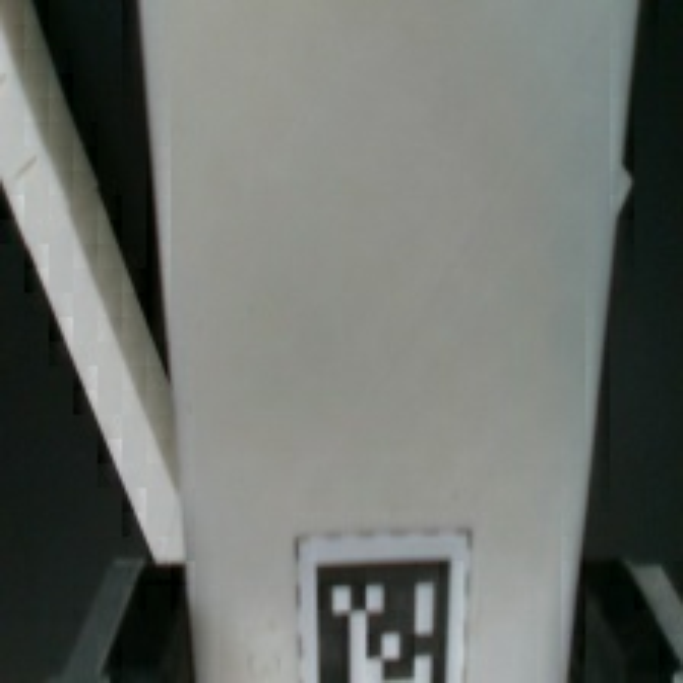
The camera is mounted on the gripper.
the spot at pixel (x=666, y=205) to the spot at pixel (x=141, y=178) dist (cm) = 26.2
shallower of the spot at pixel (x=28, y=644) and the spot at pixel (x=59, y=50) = spot at pixel (x=59, y=50)
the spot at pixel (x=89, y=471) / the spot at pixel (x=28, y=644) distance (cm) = 7.6
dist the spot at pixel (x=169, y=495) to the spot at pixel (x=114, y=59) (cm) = 11.6
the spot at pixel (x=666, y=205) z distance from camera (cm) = 24.7
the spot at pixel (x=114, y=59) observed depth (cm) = 22.1
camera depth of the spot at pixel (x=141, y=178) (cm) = 23.1
